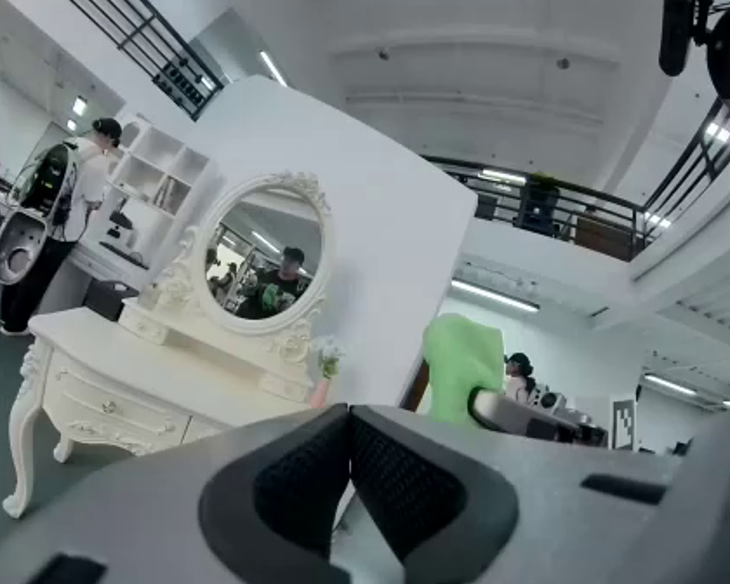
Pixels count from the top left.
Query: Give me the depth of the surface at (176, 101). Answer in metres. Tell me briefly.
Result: The surface at (176, 101) sits 2.777m from the camera.
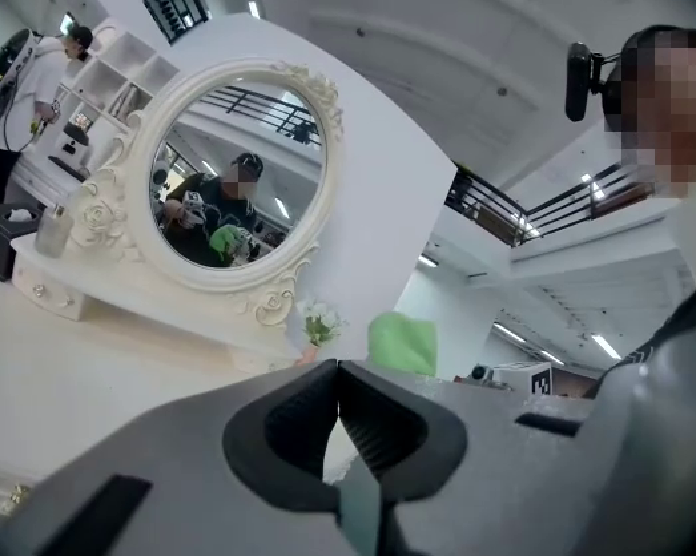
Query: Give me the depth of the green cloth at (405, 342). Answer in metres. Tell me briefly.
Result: The green cloth at (405, 342) sits 0.189m from the camera.
